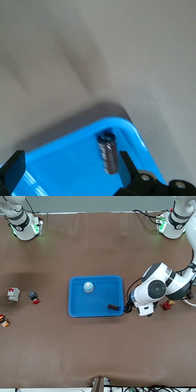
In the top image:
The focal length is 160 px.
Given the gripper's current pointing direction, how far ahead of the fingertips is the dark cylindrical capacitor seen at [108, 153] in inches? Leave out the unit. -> 2.9
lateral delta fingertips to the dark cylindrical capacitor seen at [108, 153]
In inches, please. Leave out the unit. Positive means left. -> -2.0
